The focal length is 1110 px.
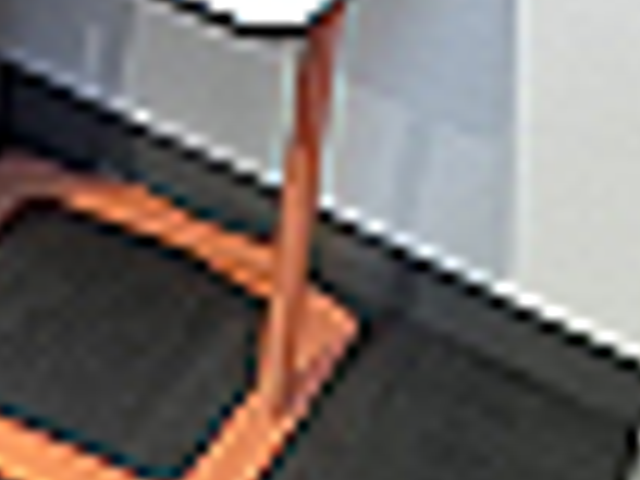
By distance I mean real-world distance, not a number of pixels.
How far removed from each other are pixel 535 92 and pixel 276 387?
440 millimetres

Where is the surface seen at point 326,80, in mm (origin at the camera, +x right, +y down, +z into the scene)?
(8, -137, 994)

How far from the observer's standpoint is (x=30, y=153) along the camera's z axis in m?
1.535

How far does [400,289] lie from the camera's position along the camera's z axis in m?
1.453

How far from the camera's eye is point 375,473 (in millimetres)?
1271

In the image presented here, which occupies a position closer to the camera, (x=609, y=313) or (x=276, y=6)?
(x=276, y=6)

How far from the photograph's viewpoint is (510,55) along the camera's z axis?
1231 millimetres

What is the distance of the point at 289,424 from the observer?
1.294 meters

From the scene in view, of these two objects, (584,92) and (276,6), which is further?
(584,92)

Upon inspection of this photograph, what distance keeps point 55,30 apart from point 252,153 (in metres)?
0.281

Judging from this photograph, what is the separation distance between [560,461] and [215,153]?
0.589m

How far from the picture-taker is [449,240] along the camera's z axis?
141.2 cm

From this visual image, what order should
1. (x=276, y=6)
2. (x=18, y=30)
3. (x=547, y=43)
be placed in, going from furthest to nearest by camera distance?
(x=18, y=30) → (x=547, y=43) → (x=276, y=6)

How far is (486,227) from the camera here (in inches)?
54.25

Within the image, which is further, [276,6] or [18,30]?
[18,30]

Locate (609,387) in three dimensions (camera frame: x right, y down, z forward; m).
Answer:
(0.382, 0.193, 1.415)

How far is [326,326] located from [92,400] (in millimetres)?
313

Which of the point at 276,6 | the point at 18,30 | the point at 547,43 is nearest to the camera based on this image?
the point at 276,6

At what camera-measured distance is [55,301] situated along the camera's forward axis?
1.356m

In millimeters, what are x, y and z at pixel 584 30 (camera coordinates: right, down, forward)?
(281, -219, 1177)

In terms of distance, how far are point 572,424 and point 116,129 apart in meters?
0.702

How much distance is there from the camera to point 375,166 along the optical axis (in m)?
1.392

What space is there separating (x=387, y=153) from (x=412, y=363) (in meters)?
0.266
